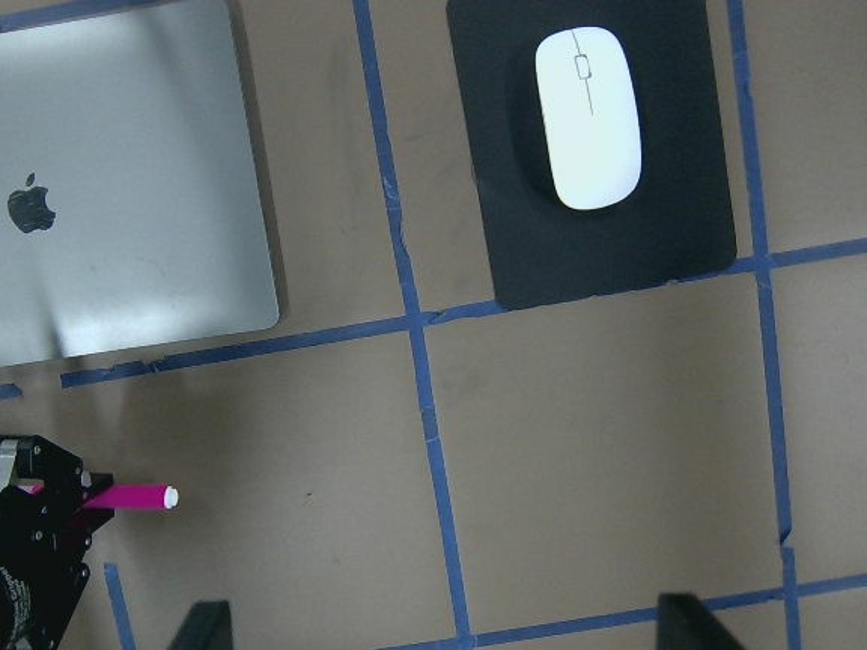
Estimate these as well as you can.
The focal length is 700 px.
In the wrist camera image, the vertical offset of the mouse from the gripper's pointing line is 7.6 in up.
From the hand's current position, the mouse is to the right.
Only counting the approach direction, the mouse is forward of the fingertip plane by 11.6 in.
